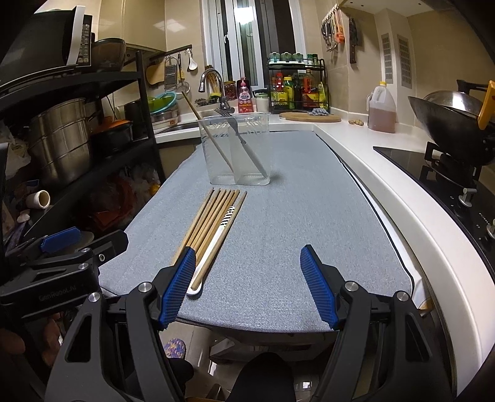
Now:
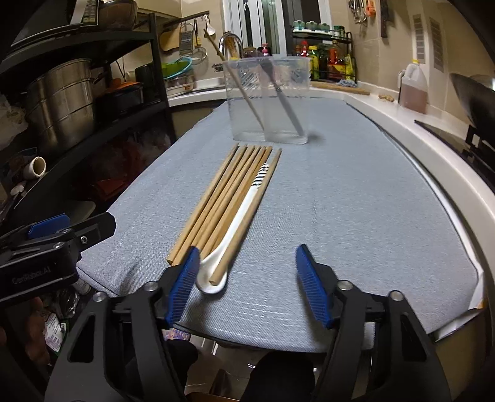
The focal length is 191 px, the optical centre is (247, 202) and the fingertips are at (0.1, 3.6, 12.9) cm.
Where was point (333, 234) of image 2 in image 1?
[274, 257]
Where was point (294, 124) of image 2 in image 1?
[258, 168]
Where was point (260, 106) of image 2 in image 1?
[229, 154]
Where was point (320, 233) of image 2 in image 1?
[265, 257]
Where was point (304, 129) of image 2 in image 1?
[267, 171]
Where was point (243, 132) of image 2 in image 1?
[218, 176]
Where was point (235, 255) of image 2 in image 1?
[207, 272]
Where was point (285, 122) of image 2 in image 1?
[251, 166]
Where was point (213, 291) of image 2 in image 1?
[193, 293]
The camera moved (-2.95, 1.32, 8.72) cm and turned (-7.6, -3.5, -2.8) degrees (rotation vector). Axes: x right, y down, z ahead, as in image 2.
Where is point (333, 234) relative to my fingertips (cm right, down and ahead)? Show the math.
Same point in image 1: (274, 257)
Lens distortion: too large to triangulate
Depth ≈ 15.6 cm
Right of the camera ≈ 7.7 cm
Down from the camera ≈ 2.8 cm
From the fingertips = (right, down, depth) - fingertips = (7.7, 2.8, 15.6) - (0.1, 3.6, 12.9) = (7.6, -0.8, 2.7) cm
Would the fingertips close on that exact spot? no
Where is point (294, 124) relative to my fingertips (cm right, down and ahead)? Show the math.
Same point in image 1: (258, 168)
Lens distortion: too large to triangulate
Depth ≈ 30.4 cm
Right of the camera ≈ 8.2 cm
Down from the camera ≈ -13.7 cm
From the fingertips = (right, down, depth) - fingertips = (8.2, -13.7, 30.4) - (0.1, 3.6, 12.9) = (8.1, -17.3, 17.5) cm
Would the fingertips close on that exact spot? no
